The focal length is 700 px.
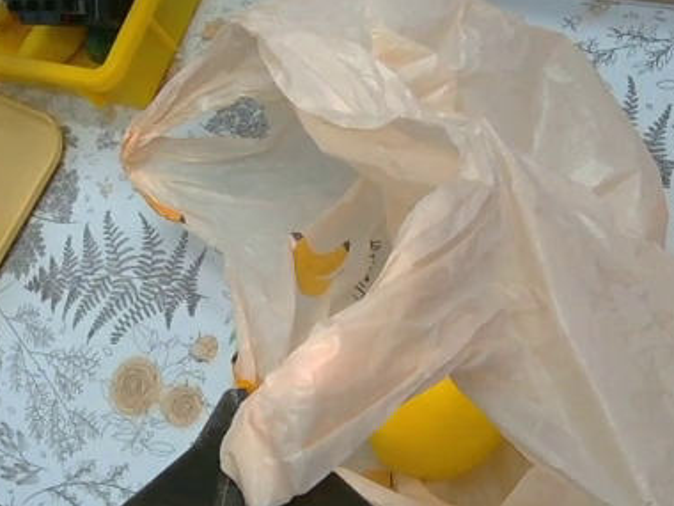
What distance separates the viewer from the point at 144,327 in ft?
1.520

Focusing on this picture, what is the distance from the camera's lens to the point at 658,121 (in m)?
0.403

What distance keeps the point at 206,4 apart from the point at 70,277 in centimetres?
23.7

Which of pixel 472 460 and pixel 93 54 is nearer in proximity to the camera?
pixel 472 460

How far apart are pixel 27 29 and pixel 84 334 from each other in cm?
28.8

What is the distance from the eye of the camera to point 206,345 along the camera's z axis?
0.443 metres

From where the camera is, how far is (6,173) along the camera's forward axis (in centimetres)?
55.8

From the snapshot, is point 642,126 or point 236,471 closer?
point 236,471

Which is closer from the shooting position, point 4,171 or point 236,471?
point 236,471

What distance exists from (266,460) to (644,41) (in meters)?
0.405

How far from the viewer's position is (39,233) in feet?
1.727

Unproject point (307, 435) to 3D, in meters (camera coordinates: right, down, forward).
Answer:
(-0.004, 0.026, 0.096)

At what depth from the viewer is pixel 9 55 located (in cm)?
51.3

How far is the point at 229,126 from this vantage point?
0.496 metres

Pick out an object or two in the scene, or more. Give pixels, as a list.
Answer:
- floppy peach bag (490, 238)

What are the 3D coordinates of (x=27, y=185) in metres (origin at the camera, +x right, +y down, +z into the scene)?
(-0.249, -0.055, 0.544)

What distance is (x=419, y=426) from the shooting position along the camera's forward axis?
0.319 metres

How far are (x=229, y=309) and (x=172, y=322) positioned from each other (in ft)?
0.138
